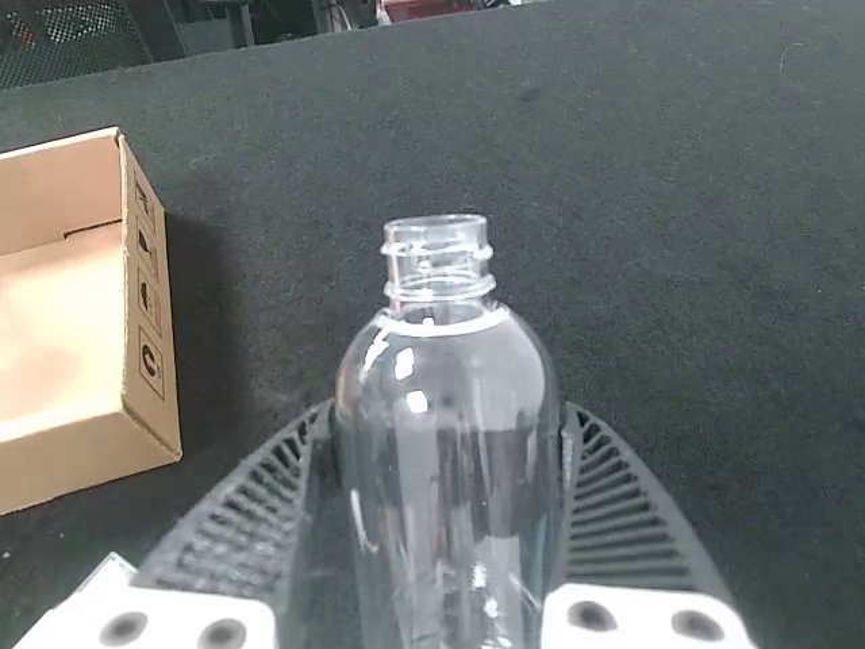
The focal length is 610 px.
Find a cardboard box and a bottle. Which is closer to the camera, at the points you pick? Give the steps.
Cardboard box: pixel (88, 384), depth ≈ 26.3 cm
Bottle: pixel (449, 399), depth ≈ 10.5 cm
Depths: 10.5 < 26.3
Closer to the camera: bottle
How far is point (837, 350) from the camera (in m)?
0.246
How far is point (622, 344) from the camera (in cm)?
25.6
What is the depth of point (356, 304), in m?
0.276
